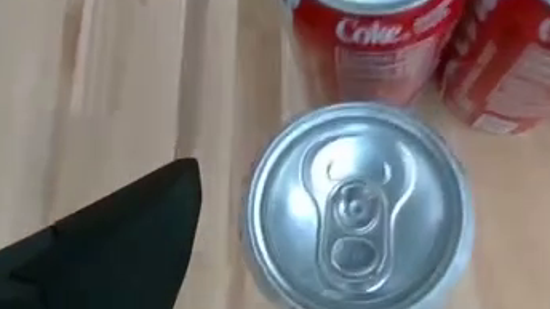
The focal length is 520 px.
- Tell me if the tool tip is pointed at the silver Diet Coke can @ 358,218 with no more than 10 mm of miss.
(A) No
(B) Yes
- A
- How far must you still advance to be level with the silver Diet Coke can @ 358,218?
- 1.3 cm
